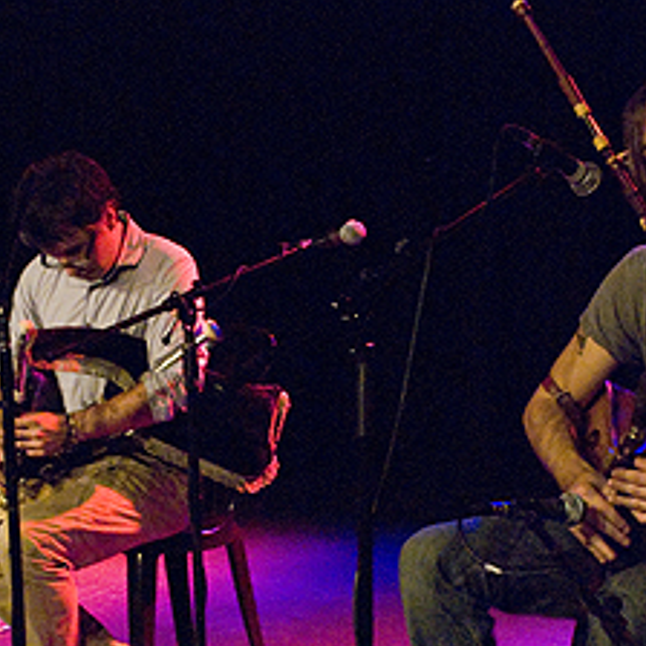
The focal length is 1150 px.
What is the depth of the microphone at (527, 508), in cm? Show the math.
Opposite edges: (486, 504), (586, 515)
True span across the view ≈ 16.7 cm
Span in the image = √((586 − 486)² + (515 − 504)²) = 101 px
Depth = focal length × true span ÷ span in the image = 1150 × 16.7 ÷ 101 = 190.1 cm
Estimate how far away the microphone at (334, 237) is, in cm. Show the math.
Opposite edges: (299, 249), (363, 222)
True span across the view ≈ 12.1 cm
Span in the image = √((363 − 299)² + (249 − 222)²) = 69 px
Depth = focal length × true span ÷ span in the image = 1150 × 12.1 ÷ 69 = 201.7 cm
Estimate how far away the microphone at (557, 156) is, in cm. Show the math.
Opposite edges: (508, 123), (597, 189)
True span across the view ≈ 18.5 cm
Span in the image = √((597 − 508)² + (189 − 123)²) = 111 px
Depth = focal length × true span ÷ span in the image = 1150 × 18.5 ÷ 111 = 191.7 cm
